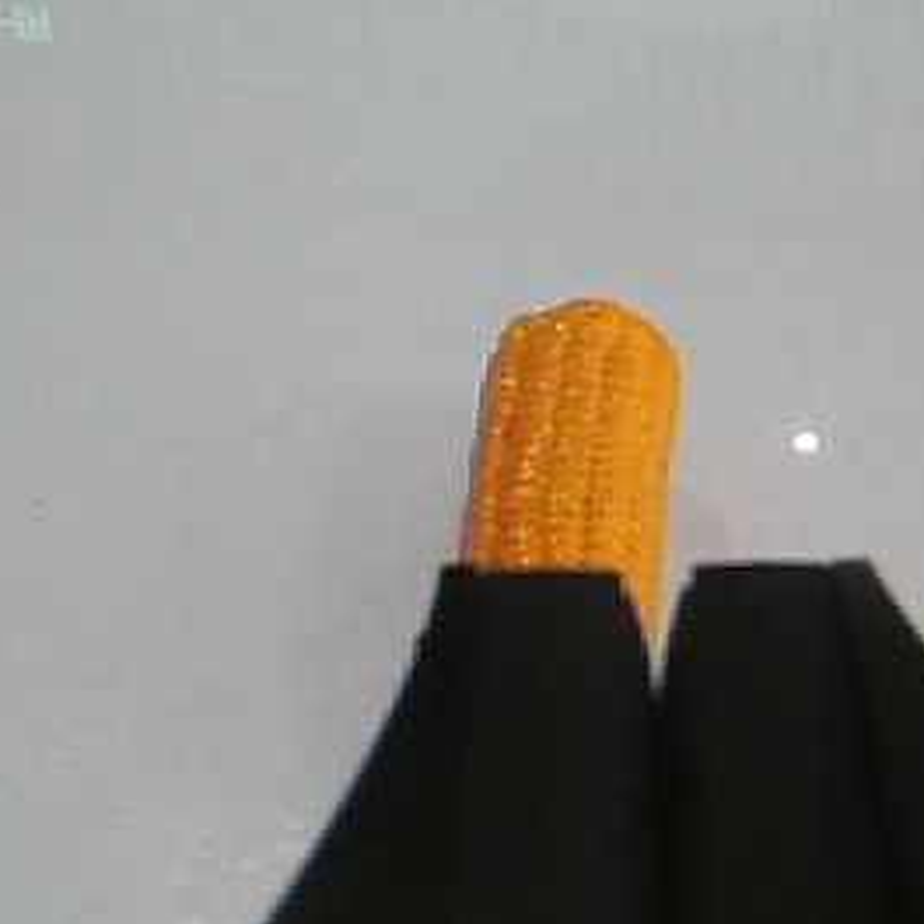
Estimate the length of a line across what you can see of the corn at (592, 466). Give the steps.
Real span ≈ 4.2 cm
Edges: (477, 450), (671, 478)
Apparent span = √((671 − 477)² + (478 − 450)²) = 196 px
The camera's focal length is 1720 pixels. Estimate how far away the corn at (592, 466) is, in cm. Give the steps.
Distance from the camera = focal length × real span ÷ apparent span = 1720 × 4.2 ÷ 196 = 36.9 cm
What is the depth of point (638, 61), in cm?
64.4
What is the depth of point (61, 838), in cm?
32.1
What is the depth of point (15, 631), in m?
0.370
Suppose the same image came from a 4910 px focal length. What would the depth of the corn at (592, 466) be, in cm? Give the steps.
Distance from the camera = focal length × real span ÷ apparent span = 4910 × 4.2 ÷ 196 = 105.2 cm
